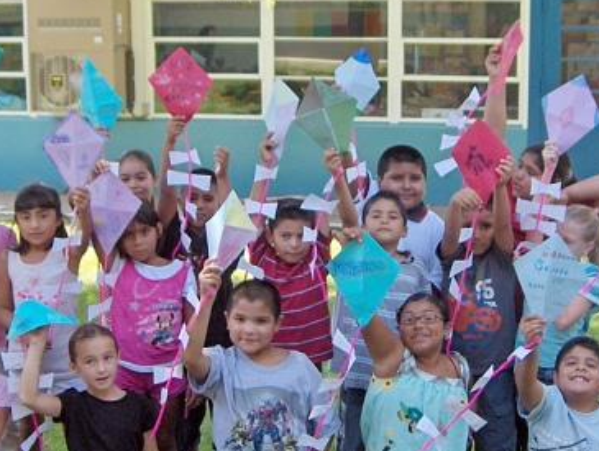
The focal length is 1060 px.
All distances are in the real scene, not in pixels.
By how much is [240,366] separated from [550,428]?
3.45 ft

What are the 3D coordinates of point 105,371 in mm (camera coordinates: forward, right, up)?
(3548, -639, -482)

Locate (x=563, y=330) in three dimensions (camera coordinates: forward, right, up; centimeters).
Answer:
(378, 94, -38)

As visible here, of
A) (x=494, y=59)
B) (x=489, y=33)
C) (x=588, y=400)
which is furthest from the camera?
(x=489, y=33)

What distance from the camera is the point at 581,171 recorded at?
10.3m

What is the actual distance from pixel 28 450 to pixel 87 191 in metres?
0.94

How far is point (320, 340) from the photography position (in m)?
3.92

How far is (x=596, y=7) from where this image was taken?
10093mm

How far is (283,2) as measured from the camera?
424 inches

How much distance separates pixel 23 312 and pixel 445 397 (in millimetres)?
1407

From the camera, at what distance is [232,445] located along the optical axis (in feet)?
12.0

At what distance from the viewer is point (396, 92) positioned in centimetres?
1058

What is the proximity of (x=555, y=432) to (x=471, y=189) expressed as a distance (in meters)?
0.85

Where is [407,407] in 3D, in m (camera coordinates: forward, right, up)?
(3.51, 0.36, -0.60)

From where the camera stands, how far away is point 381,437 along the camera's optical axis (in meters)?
3.55

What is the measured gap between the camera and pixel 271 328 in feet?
11.9

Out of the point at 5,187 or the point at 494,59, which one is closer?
the point at 494,59

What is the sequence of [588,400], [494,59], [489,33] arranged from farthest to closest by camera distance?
[489,33] → [494,59] → [588,400]

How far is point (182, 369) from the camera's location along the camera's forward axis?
377cm

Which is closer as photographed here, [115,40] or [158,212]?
[158,212]

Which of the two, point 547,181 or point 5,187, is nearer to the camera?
point 547,181

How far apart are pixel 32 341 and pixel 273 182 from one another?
292 inches

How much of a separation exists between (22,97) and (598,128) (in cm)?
599
